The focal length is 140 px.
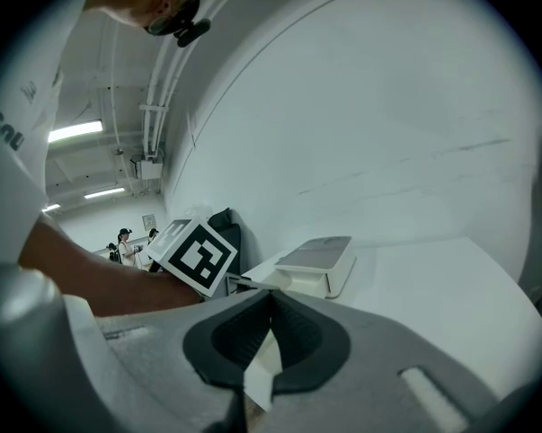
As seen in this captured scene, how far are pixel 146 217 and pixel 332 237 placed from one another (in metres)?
5.685

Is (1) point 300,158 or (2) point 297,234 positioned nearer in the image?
(1) point 300,158

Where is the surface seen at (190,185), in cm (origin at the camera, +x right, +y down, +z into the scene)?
(-120.6, -47.0, 183.3)

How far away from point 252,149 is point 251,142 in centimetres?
5.3

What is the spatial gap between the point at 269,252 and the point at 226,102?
1.302m

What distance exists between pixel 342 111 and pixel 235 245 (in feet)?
3.434

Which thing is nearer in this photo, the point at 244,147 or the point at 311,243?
the point at 311,243

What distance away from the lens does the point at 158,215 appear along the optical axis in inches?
162.17

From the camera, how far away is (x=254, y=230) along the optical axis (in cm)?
100.5

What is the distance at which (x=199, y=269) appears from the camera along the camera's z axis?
12.1cm

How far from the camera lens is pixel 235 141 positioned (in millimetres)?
954

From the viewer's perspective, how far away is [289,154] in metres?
0.683

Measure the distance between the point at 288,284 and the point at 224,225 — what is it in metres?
0.891

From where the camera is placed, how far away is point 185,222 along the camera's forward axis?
5.34 inches

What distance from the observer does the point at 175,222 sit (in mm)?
148

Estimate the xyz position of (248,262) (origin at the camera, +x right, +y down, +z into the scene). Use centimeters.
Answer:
(-20.1, 41.3, 116.2)

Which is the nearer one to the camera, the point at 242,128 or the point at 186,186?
the point at 242,128

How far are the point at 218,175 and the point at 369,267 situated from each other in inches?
50.84

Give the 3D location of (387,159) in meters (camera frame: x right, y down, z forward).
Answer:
(0.439, -0.219, 0.397)

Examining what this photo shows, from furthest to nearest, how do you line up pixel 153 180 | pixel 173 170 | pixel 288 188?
pixel 153 180, pixel 173 170, pixel 288 188

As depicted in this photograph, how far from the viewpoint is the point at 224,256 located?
14.5 centimetres

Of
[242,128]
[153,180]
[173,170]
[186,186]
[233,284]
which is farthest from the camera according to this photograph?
[153,180]

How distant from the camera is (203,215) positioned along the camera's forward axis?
4.621 ft
